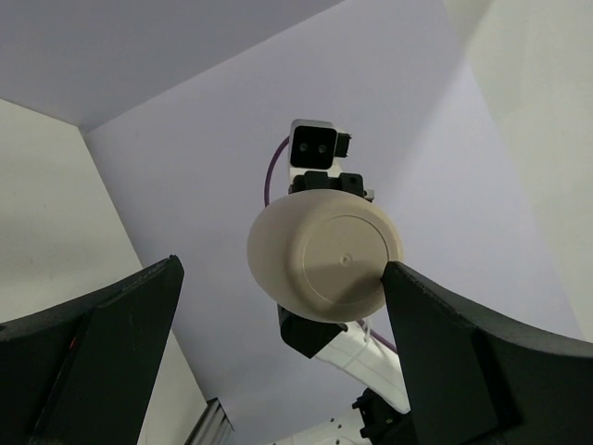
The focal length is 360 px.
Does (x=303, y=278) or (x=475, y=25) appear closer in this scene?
(x=303, y=278)

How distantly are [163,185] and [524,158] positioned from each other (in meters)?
0.86

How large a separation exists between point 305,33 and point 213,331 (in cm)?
72.7

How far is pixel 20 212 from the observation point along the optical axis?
0.55 meters

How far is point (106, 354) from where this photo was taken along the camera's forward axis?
0.305 ft

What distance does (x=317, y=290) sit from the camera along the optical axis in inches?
5.93

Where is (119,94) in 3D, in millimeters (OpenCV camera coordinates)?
(-377, -281, 774)

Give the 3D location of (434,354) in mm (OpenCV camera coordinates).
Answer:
(37, 35, 97)

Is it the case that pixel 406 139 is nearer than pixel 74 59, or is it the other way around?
pixel 74 59

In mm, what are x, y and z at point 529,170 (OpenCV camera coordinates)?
(561, -131, 860)

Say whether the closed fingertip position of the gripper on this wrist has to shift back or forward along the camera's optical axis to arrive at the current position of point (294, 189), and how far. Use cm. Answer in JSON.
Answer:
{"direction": "forward", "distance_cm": 17.3}

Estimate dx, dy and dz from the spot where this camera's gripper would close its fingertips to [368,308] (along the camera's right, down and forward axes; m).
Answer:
(0.037, 0.018, 0.006)

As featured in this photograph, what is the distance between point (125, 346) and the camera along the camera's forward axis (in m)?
0.10

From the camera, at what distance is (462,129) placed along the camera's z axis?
0.82 meters

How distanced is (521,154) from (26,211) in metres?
1.02

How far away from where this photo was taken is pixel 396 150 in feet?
2.72

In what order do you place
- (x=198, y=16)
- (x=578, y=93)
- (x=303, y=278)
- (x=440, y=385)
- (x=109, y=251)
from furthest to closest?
1. (x=578, y=93)
2. (x=109, y=251)
3. (x=198, y=16)
4. (x=303, y=278)
5. (x=440, y=385)

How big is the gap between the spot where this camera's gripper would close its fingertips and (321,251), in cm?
1.8

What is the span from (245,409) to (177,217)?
0.49m

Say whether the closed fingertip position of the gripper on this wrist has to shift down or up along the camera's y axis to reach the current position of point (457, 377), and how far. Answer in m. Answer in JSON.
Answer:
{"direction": "down", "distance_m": 0.018}

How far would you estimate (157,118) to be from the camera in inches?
33.58

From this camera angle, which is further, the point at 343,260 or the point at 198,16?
the point at 198,16

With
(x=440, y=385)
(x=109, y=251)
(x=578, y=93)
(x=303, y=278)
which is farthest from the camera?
(x=578, y=93)

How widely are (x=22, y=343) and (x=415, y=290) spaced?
9.9 centimetres

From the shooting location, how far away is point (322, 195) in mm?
160

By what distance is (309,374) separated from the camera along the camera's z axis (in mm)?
855
